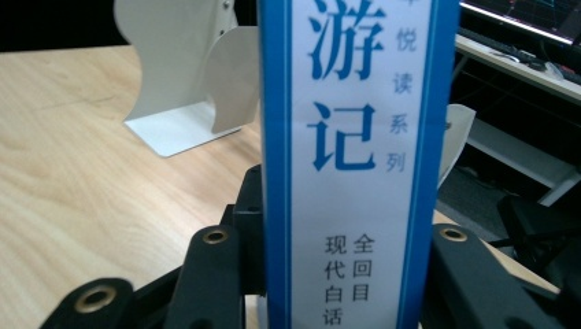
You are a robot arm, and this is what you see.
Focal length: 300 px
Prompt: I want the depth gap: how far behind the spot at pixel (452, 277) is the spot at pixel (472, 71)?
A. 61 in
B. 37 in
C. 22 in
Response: A.

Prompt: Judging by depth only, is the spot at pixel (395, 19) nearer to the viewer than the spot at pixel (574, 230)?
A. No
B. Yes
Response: B.

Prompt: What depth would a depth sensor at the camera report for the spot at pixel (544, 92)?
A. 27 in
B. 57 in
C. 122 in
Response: B.

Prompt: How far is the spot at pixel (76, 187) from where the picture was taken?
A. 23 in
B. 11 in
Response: B.

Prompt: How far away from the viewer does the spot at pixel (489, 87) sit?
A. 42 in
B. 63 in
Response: B.

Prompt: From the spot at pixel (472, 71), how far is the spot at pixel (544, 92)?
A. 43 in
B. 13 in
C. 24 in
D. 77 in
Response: B.

